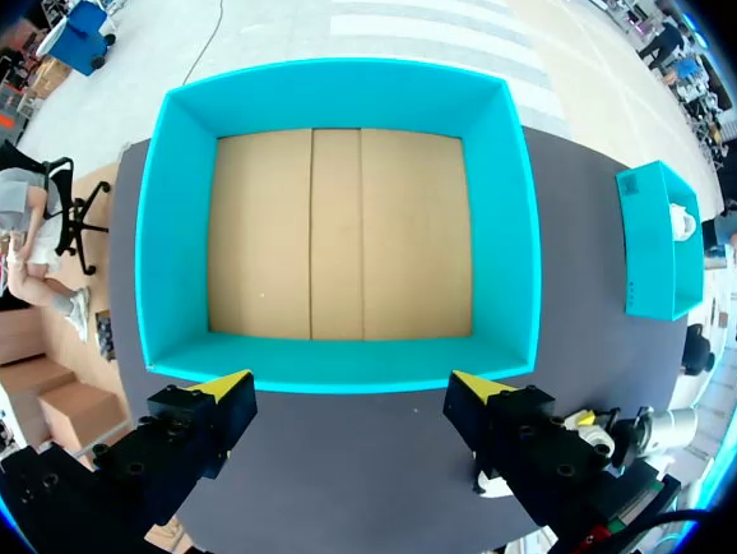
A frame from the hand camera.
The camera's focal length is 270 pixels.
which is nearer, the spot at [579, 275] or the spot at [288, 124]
spot at [288, 124]

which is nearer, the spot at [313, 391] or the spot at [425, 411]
spot at [313, 391]

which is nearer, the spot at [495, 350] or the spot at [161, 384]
spot at [495, 350]

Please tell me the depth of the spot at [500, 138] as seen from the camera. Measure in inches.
9.4

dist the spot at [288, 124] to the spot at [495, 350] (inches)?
14.8

